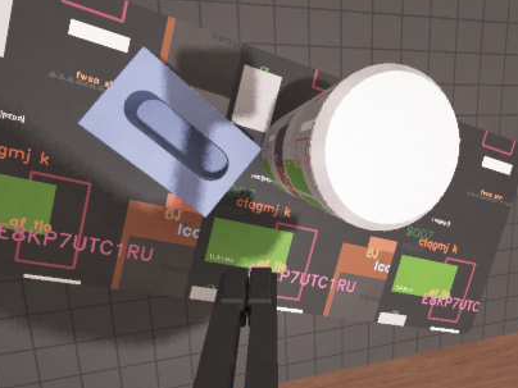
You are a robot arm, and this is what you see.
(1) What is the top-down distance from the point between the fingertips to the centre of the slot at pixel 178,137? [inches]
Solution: roughly 2.8 inches
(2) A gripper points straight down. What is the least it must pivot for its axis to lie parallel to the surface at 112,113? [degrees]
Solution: roughly 90°
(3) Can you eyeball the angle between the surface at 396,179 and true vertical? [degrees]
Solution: roughly 90°
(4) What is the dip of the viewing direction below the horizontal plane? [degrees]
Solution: roughly 78°
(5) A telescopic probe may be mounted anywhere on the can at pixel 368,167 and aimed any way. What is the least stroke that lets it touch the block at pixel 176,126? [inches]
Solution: roughly 0.3 inches
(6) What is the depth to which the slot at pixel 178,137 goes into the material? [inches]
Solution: roughly 1.0 inches
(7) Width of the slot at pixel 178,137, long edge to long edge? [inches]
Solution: roughly 0.8 inches
